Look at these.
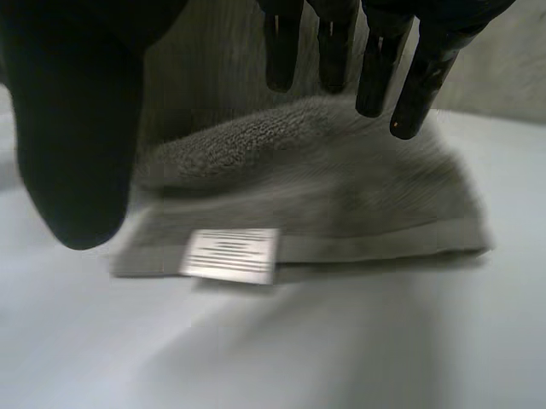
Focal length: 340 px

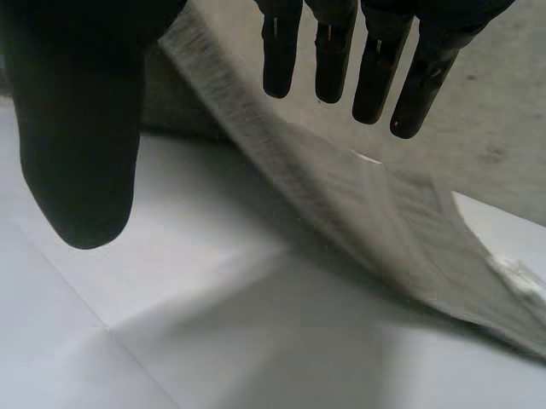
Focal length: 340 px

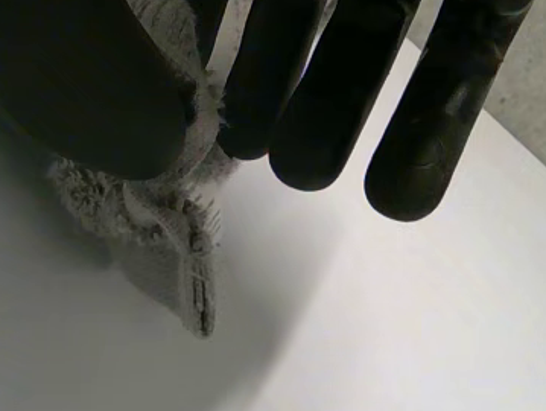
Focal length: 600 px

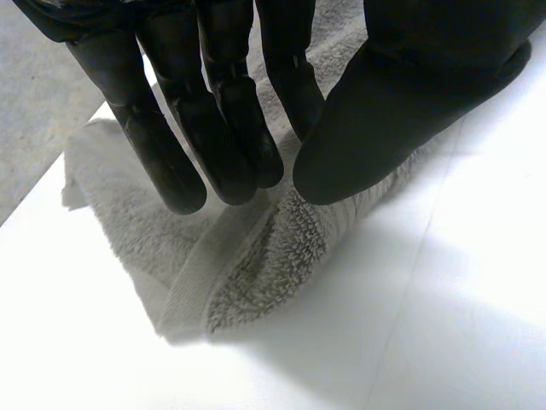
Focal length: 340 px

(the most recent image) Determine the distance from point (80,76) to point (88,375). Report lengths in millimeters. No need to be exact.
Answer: It's about 483 mm.
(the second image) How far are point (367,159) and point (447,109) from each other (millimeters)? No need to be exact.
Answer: Roughly 148 mm.
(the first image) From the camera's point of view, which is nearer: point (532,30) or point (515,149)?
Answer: That would be point (515,149).
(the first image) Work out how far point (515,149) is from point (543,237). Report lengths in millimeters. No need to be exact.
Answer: Around 203 mm, point to point.
